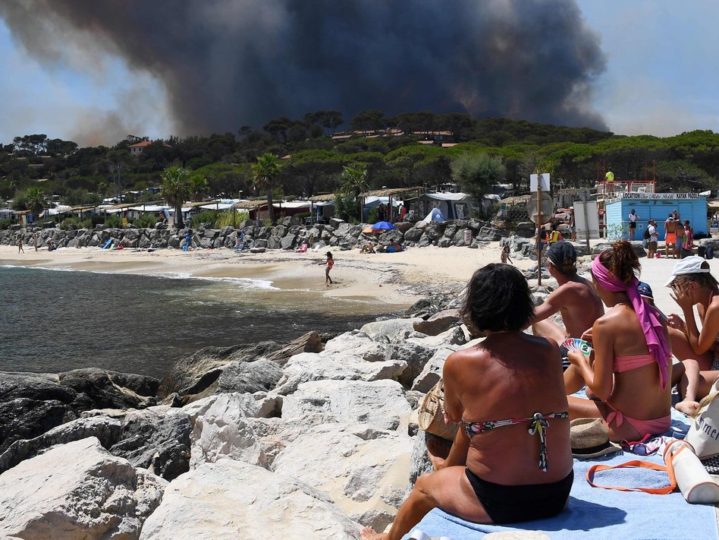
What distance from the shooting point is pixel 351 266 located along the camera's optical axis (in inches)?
1219

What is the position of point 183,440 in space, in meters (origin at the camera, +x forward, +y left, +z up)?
(5.83, 1.53, -1.47)

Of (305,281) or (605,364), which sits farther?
(305,281)

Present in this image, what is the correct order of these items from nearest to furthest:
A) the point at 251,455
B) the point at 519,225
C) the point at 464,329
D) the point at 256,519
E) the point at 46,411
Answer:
1. the point at 256,519
2. the point at 251,455
3. the point at 46,411
4. the point at 464,329
5. the point at 519,225

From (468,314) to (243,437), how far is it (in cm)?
291

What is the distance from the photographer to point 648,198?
30.0 metres

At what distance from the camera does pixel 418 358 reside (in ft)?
28.0

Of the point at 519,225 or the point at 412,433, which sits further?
the point at 519,225

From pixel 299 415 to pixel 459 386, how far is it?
3219 millimetres

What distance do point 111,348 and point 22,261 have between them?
119 ft

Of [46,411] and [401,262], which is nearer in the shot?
[46,411]

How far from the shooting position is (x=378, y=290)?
23923 millimetres

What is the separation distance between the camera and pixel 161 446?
5719 millimetres

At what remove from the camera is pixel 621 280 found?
4.26 m

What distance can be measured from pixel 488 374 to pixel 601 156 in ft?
177

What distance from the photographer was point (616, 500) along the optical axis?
11.4 ft

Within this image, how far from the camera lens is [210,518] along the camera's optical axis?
348 cm

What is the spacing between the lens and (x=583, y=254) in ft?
78.0

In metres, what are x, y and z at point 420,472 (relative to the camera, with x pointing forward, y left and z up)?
(4.04, -0.36, -1.21)

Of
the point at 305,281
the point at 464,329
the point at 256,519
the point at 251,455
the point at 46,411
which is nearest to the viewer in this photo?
the point at 256,519

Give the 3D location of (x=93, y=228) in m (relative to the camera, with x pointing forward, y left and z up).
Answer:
(58.47, 23.15, 3.63)

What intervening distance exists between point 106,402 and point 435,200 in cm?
3675

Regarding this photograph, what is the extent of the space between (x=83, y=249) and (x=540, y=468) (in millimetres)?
54073
